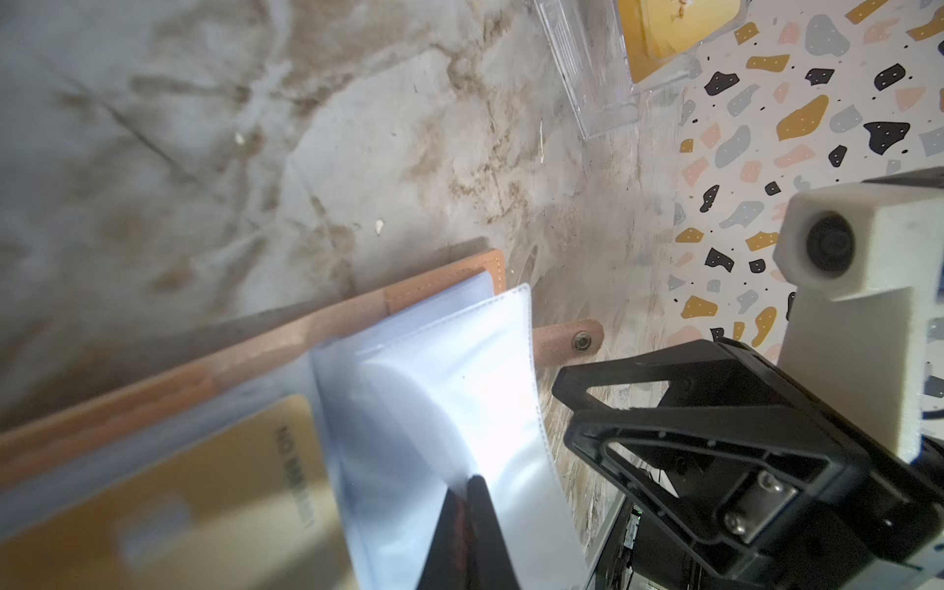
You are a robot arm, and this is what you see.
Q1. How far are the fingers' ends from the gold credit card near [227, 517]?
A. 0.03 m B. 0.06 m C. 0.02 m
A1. B. 0.06 m

